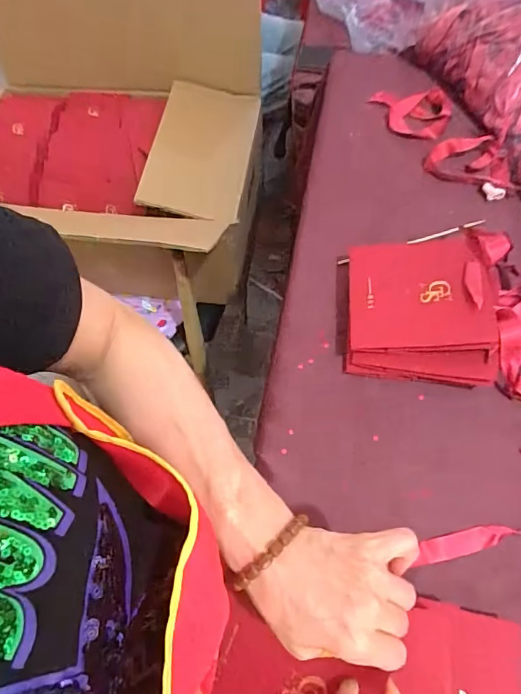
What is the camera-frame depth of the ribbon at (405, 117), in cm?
66.3
